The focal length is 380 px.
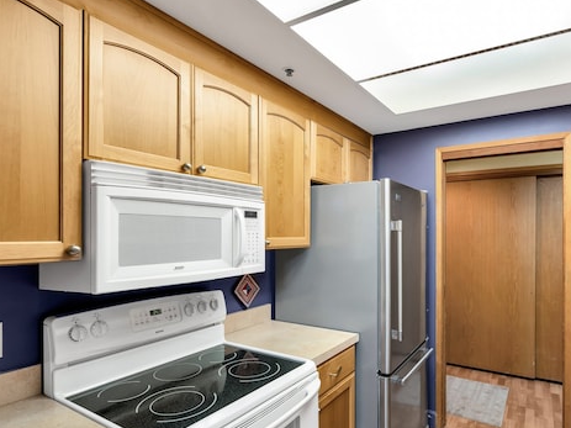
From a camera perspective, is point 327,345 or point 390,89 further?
point 390,89

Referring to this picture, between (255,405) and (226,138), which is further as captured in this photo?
(226,138)

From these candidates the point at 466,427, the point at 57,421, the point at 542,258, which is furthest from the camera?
the point at 542,258

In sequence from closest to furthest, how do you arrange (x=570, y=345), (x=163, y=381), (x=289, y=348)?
1. (x=163, y=381)
2. (x=289, y=348)
3. (x=570, y=345)

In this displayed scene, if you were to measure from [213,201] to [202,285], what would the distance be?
0.62 meters

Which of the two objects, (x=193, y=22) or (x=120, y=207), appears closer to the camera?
(x=120, y=207)

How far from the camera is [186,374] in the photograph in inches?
59.1

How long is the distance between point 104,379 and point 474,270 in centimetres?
335

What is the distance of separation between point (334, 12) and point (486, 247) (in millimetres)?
2993

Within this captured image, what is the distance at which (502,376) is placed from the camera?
342cm

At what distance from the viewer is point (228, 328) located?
2.07 metres

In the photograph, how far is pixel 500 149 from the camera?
243 centimetres

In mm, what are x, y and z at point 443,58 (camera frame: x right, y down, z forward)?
(740, -723, 1739)

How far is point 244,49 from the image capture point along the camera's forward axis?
170 cm

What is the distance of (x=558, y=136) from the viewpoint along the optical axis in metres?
2.21

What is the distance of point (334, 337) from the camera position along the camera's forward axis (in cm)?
194

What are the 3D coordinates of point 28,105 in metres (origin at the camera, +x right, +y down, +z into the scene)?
(-0.68, -0.29, 1.11)

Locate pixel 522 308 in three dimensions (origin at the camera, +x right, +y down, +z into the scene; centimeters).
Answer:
(225, 90, 337)

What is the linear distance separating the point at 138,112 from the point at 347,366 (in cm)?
150

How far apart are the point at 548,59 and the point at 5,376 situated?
8.25 feet

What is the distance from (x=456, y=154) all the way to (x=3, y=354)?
2640 millimetres

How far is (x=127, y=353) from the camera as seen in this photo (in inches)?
59.3

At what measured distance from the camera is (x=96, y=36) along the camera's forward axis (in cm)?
126
